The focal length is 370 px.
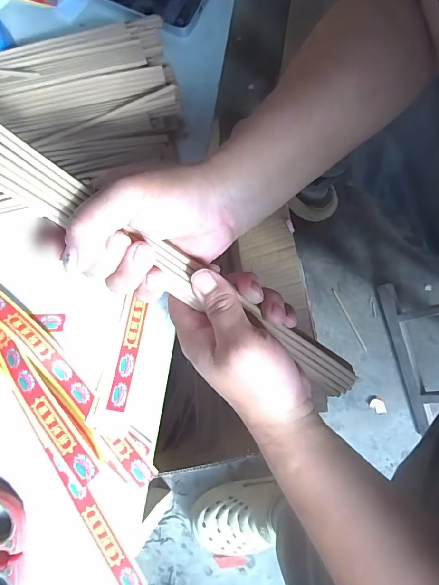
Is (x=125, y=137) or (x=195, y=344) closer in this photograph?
(x=195, y=344)

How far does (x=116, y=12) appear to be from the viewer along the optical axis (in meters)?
0.424

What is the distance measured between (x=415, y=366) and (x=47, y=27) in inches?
32.55

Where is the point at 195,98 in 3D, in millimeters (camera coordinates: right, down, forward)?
(-26, -214, 408)

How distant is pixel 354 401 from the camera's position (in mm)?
758

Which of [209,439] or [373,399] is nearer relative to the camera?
[209,439]

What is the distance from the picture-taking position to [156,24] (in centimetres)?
38.7

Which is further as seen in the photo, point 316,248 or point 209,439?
point 316,248

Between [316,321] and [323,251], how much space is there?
0.525 ft

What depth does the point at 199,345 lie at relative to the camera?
0.251 metres

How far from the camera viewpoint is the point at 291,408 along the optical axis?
0.790 feet

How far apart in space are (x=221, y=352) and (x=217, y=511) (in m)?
0.579

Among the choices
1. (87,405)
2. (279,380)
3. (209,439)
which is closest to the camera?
(279,380)

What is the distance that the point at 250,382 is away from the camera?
0.235 meters

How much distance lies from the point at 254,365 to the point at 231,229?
9.9cm

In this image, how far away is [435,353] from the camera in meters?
0.761

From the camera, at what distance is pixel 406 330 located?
0.760 m

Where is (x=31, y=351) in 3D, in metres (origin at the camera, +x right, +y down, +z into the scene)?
(-0.171, 0.054, 0.348)

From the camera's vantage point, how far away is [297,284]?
1.749ft

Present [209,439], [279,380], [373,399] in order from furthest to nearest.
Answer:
[373,399] > [209,439] > [279,380]

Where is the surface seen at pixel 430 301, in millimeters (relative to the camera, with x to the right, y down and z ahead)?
(459, 20, 777)

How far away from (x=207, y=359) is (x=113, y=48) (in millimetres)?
330

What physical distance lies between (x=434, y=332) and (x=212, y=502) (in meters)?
0.570
